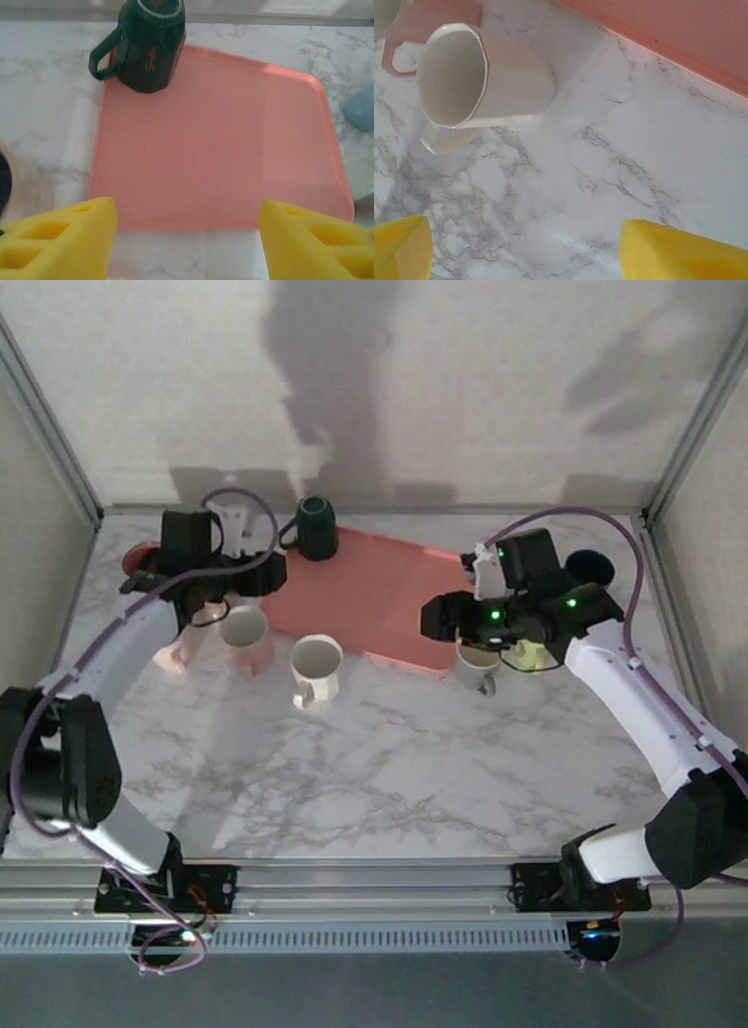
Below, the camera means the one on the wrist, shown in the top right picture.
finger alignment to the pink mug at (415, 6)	left 106 millimetres / up 7 millimetres
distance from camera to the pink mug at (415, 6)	341 millimetres
